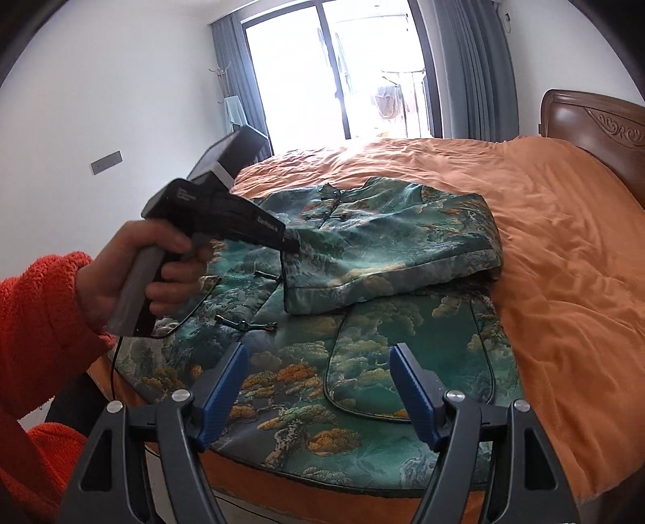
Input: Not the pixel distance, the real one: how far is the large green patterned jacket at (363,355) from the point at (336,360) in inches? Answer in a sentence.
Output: The distance of the large green patterned jacket at (363,355) from the point at (336,360) is about 0.9in.
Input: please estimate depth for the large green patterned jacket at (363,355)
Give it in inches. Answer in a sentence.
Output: The large green patterned jacket at (363,355) lies at roughly 7.6in from the camera.
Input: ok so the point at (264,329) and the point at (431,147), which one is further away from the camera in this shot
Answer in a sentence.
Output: Looking at the point at (264,329) and the point at (431,147), the one further back is the point at (431,147).
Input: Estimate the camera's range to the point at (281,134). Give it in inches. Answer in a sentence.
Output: The point at (281,134) is at a depth of 102.5in.
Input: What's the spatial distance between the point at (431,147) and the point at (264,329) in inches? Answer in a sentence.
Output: In the real scene, the point at (431,147) and the point at (264,329) are separated by 52.0in, point to point.
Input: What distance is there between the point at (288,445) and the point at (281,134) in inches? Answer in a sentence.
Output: Measured in 3D, the distance from the point at (288,445) to the point at (281,134) is 122.3in.
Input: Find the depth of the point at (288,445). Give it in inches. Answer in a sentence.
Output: The distance from the camera to the point at (288,445) comes out to 5.5in.
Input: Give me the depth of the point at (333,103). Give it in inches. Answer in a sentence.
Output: The point at (333,103) sits 88.0in from the camera.
